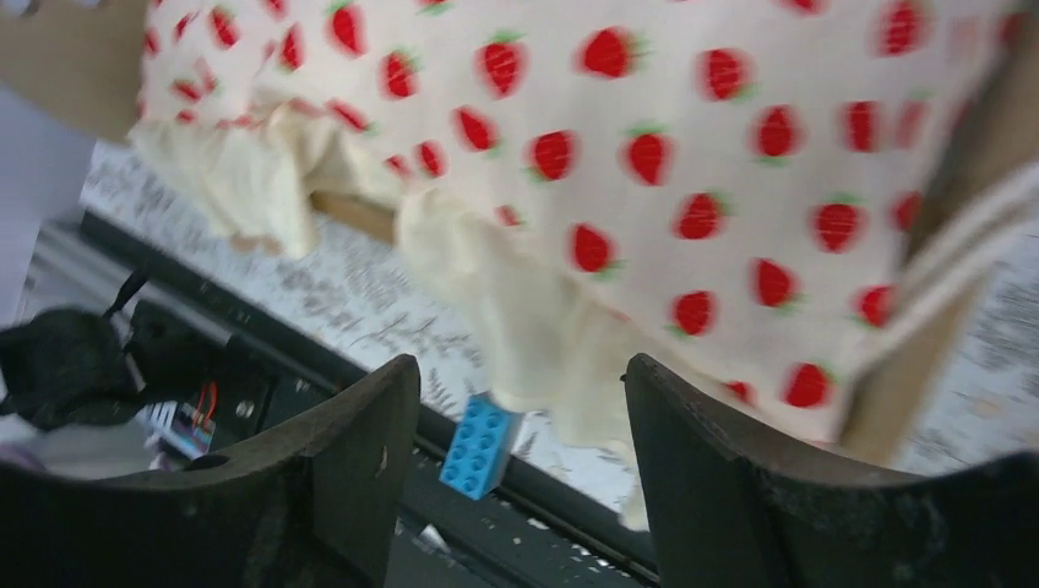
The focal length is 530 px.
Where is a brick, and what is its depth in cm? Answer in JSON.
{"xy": [479, 446], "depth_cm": 35.7}
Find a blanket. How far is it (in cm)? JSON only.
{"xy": [687, 159], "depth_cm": 18.7}
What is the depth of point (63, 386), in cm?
37.5
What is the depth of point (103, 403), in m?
0.397
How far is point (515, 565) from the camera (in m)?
0.387
